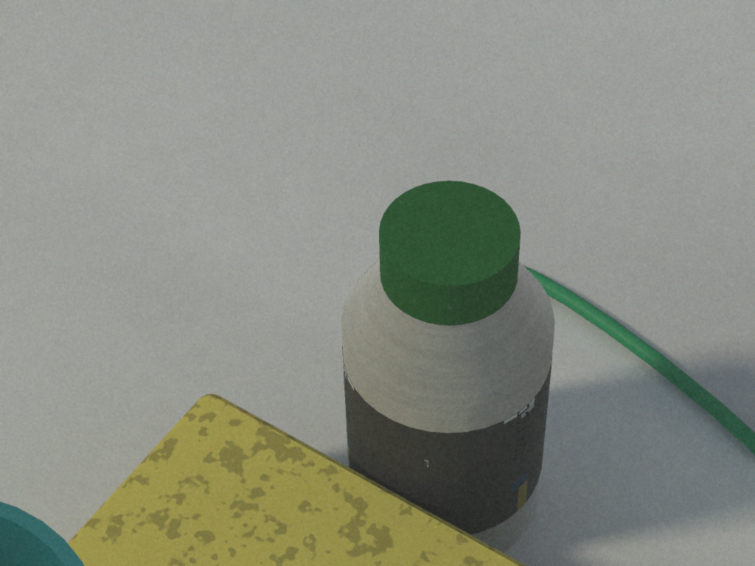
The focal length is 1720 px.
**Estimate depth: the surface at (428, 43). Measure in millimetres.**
548

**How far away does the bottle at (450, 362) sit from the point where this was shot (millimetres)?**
368

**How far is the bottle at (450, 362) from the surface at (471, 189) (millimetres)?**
38

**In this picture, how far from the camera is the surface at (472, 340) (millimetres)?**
367

